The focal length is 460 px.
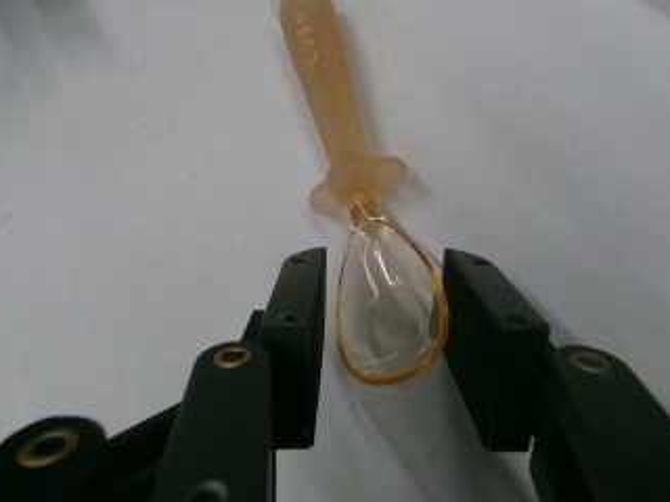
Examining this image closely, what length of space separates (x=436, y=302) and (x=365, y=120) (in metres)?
0.068

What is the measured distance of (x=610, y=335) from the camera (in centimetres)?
10.0

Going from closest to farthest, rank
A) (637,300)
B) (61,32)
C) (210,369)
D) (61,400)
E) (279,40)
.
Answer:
1. (210,369)
2. (637,300)
3. (61,400)
4. (279,40)
5. (61,32)

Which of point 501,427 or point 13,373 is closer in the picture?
point 501,427

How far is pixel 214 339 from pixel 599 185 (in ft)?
0.350

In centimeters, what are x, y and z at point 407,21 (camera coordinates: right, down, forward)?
(2.3, -7.4, 14.6)

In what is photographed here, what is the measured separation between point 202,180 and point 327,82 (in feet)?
0.161

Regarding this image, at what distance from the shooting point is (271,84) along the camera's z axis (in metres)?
0.150

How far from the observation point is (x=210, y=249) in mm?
132

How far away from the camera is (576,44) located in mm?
128

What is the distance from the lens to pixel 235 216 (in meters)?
0.134

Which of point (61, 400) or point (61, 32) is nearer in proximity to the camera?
point (61, 400)

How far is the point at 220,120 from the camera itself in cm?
15.0

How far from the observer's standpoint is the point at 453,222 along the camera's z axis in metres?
0.118

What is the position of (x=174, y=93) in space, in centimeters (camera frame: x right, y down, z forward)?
(-5.6, -5.6, 15.9)

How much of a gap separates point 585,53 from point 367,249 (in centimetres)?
8.9

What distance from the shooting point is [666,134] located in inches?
4.46
